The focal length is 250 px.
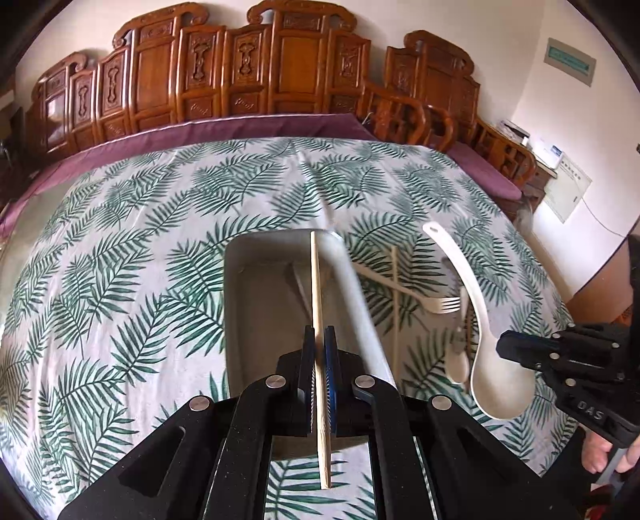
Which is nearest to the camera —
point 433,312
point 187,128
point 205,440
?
point 205,440

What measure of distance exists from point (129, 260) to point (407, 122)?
0.917 m

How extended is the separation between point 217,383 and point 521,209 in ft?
6.260

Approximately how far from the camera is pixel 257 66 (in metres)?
0.803

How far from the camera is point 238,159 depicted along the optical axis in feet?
1.445

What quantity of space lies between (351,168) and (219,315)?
38.6cm

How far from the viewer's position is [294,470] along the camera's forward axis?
160mm

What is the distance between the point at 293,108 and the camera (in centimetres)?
98.5

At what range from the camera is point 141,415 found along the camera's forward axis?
0.521ft

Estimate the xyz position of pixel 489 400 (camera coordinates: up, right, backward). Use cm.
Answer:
(-9.0, 11.9, -12.5)

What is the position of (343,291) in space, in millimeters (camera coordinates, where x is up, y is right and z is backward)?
(-20, 26, -263)

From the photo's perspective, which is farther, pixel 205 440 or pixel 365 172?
pixel 365 172

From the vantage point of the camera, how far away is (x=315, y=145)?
1.714ft

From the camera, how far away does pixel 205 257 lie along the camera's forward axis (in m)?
0.283

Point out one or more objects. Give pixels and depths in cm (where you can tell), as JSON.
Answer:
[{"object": "grey rectangular tray", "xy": [259, 303], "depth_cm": 25.5}, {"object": "spoon", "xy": [485, 325], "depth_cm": 14.8}, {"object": "pale wooden chopstick", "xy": [316, 281]}]

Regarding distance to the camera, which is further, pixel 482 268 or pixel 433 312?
pixel 482 268

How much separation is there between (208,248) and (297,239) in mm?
123

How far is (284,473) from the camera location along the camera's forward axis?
0.157m
